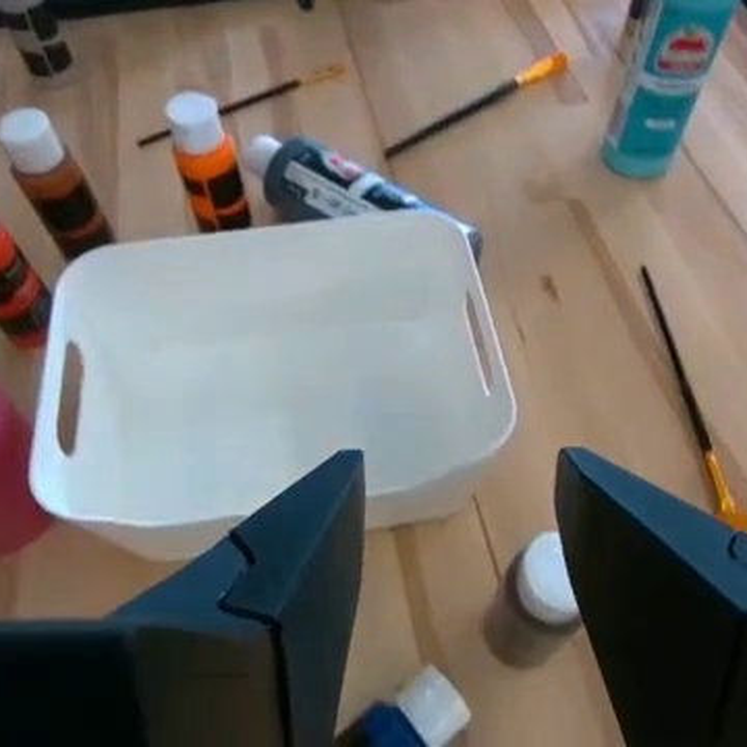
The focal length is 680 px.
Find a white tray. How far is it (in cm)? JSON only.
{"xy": [270, 374], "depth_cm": 37.8}
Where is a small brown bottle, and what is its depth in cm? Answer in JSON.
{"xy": [536, 592], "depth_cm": 22.1}
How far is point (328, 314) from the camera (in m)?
0.384
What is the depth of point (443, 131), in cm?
49.4
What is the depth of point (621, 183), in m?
0.467
